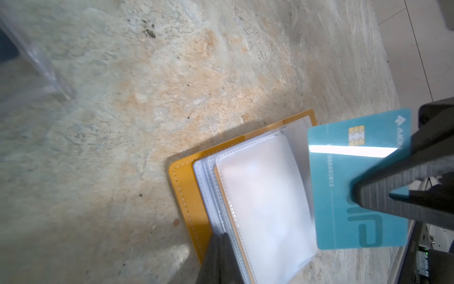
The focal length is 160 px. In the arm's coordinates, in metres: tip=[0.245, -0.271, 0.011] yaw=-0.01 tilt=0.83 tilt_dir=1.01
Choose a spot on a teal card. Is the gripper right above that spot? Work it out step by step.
Teal card: at (326, 209)
Spot straight below the gripper: (211, 239)
Gap right in the image ≈ 0.068 m
Gap up in the image ≈ 0.016 m
Image right, in the arm's axes = (cos(yaw), sin(yaw)) = (cos(-0.01), sin(-0.01)) = (1.000, -0.010)
Image up, in the arm's axes = (-sin(yaw), cos(yaw)) = (0.010, 1.000)
Move = gap right · image right + gap up · image up = 0.068 · (1.000, -0.010) + 0.016 · (0.010, 1.000) = (0.068, 0.015) m
Target = tip + move = (0.245, -0.271) + (0.068, 0.015) = (0.313, -0.256) m
Distance to move = √(0.068² + 0.015²) = 0.070 m
Lined up (within 0.02 m)? 0.070 ≥ 0.02, so no
